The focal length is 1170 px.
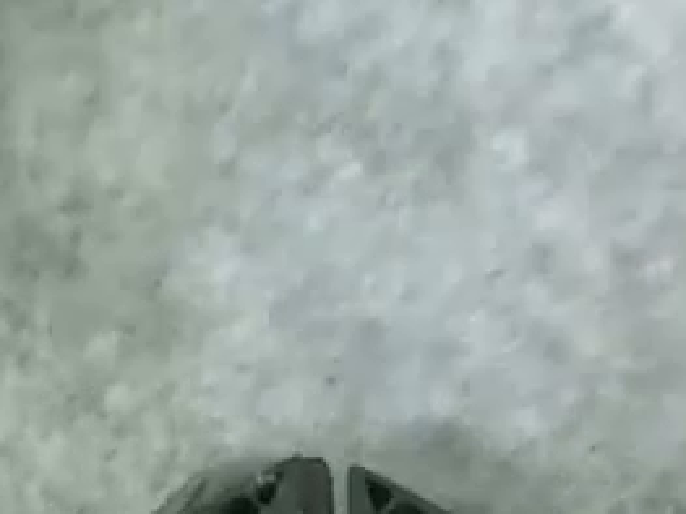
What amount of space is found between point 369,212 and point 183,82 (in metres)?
0.03

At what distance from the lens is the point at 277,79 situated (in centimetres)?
13.7

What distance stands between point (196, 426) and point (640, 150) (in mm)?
63

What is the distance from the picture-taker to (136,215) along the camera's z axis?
13.4 cm

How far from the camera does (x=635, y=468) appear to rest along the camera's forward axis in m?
0.14

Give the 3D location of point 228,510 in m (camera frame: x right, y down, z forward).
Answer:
(-0.012, 0.025, 0.118)

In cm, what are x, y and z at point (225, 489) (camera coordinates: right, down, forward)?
(-1.3, 2.6, 13.4)

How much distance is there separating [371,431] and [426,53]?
4.5 centimetres

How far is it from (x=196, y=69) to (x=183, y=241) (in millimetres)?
20

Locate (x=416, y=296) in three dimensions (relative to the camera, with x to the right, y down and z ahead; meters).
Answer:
(0.009, 0.005, 0.139)

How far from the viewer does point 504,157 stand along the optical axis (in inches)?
5.56

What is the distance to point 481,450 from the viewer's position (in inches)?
5.48

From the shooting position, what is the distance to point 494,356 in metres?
0.14

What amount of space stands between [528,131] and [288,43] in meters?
0.03

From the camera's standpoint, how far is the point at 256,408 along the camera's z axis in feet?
0.44

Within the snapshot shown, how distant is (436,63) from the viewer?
140mm

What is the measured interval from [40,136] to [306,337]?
3.7 cm

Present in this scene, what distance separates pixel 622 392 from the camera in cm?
14.3
